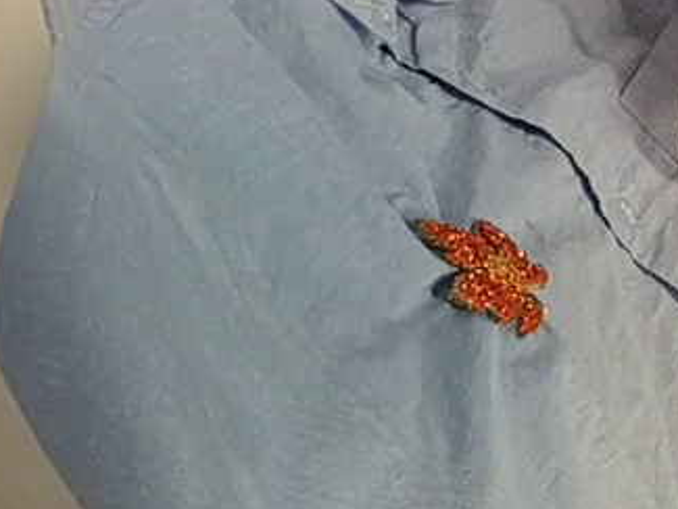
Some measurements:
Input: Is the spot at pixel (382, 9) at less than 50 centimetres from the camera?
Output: yes
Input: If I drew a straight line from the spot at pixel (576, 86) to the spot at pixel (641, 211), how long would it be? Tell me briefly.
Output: Estimated: 6.4 centimetres.
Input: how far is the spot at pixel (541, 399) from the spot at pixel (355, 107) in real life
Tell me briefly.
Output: Approximately 13.5 centimetres.
